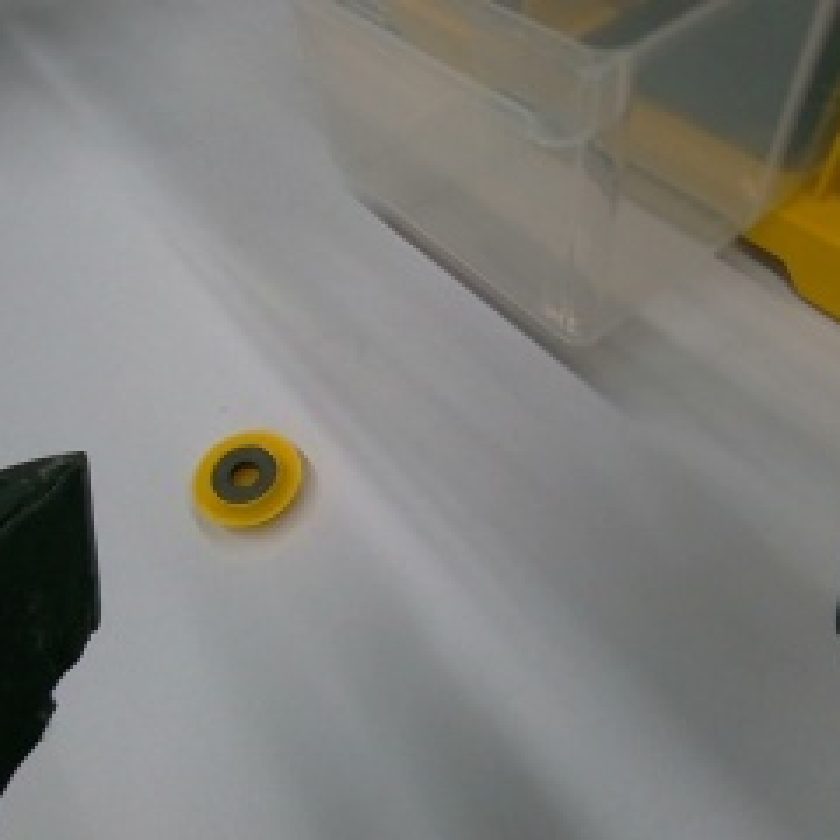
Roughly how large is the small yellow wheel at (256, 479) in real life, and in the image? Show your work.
Actual span ~ 2.9 cm
Endpoints: (197, 479), (302, 479)
Span in the image = 302 - 197 = 105 px
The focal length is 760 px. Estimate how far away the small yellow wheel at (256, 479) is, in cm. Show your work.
Depth = focal length * actual span / span in the image = 760 * 2.9 / 105 = 21.0 cm
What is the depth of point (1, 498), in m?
0.08
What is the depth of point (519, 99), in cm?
13.7
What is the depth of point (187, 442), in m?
0.22
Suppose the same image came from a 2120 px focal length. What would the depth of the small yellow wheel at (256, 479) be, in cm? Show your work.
Depth = focal length * actual span / span in the image = 2120 * 2.9 / 105 = 58.6 cm
